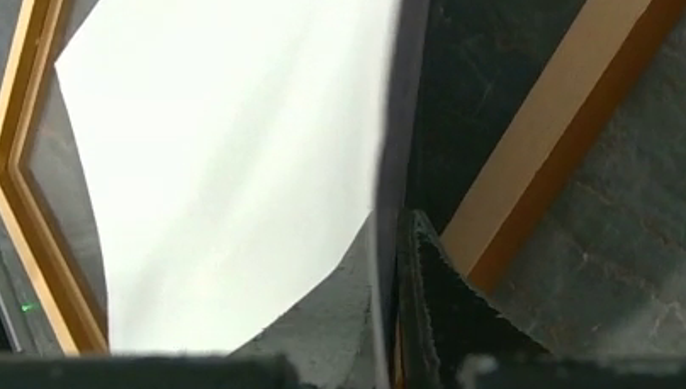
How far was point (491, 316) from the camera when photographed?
0.295 feet

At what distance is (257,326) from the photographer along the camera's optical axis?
0.324m

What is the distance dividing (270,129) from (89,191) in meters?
0.172

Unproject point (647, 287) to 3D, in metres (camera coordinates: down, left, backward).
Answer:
(0.025, -0.083, -0.194)

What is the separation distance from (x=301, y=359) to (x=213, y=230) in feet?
0.894

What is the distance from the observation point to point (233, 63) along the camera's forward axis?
326mm

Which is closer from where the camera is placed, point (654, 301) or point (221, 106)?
point (654, 301)

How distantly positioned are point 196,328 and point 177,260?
0.114 ft

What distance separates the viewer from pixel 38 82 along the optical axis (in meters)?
0.466

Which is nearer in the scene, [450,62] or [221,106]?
[450,62]

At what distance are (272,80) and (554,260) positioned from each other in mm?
146

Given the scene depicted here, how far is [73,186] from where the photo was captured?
448mm

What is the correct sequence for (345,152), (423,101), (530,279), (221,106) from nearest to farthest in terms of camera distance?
(530,279)
(423,101)
(345,152)
(221,106)

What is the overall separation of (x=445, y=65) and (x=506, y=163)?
50 millimetres

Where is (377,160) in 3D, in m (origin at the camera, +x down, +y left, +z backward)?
(-0.013, -0.013, -0.266)

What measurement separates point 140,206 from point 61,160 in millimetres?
96

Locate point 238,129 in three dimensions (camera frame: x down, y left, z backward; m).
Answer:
(-0.029, 0.045, -0.326)

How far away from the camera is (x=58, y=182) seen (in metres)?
0.461

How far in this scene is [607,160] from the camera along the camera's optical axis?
199 mm

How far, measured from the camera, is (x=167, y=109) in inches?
14.49

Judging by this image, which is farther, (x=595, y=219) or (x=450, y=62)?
(x=450, y=62)

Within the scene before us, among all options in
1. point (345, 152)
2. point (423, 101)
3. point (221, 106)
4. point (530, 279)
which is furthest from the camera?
point (221, 106)

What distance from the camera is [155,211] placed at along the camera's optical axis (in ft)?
1.244
